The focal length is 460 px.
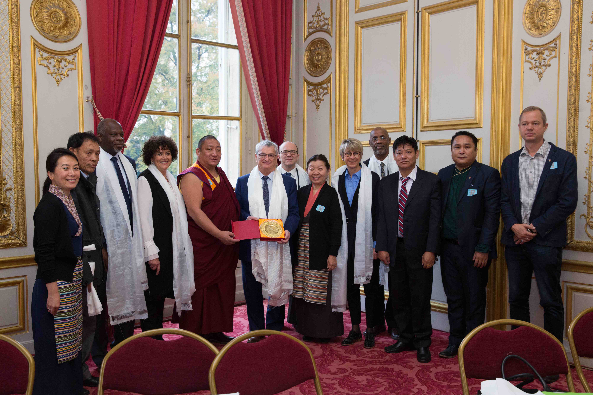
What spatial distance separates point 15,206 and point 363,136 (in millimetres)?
3096

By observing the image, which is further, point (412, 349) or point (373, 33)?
point (373, 33)

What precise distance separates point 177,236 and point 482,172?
215 cm

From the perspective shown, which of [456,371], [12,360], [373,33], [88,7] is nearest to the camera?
[12,360]

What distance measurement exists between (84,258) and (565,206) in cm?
289

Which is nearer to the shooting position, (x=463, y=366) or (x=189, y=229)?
(x=463, y=366)

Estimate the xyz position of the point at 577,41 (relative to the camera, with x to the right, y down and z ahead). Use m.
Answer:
(1.99, -1.11, 3.28)

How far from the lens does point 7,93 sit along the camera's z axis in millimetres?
3266

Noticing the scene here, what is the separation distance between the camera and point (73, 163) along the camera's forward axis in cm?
232

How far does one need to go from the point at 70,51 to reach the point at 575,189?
12.3 feet

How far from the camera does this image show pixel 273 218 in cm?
338

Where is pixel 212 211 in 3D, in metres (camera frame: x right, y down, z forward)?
(-0.60, 0.10, 3.29)

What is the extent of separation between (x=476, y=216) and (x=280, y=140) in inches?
95.3

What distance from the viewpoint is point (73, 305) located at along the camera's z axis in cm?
232

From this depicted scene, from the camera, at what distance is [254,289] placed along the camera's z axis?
354 centimetres

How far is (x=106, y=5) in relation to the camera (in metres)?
3.69

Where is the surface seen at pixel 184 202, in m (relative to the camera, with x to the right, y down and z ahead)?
(-0.79, 0.03, 3.27)

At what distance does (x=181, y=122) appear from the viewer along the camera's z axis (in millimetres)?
4484

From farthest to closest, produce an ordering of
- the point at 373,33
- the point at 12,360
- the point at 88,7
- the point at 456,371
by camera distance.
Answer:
the point at 373,33 → the point at 88,7 → the point at 456,371 → the point at 12,360

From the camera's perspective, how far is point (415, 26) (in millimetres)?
4238

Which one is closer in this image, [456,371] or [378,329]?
[456,371]

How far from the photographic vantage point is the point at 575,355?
1.72m

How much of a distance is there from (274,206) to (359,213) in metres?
0.67
